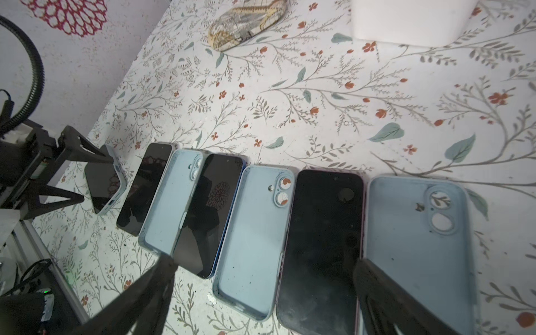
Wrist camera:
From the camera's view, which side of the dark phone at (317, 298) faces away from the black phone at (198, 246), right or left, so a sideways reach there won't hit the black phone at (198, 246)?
right
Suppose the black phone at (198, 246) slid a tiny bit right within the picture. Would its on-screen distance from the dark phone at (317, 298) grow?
no
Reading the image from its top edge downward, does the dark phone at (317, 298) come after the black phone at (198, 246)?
yes
